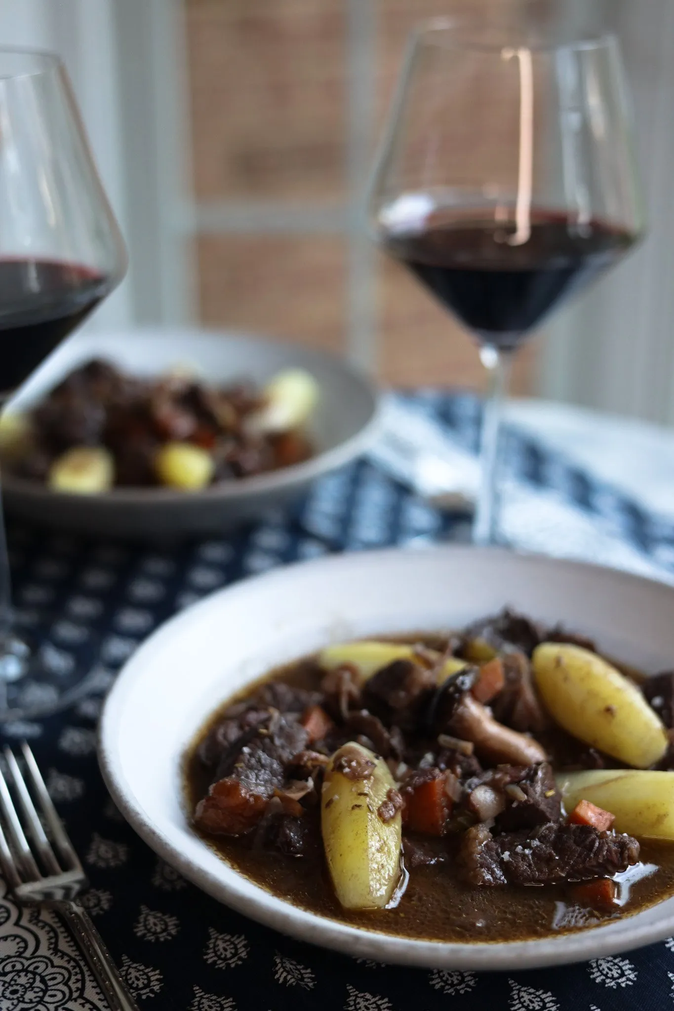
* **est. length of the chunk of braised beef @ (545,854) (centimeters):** 5.3
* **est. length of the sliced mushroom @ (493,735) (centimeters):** 3.3
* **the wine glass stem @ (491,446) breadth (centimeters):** 0.7
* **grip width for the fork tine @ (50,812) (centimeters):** 0.5
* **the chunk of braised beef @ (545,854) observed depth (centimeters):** 51.1
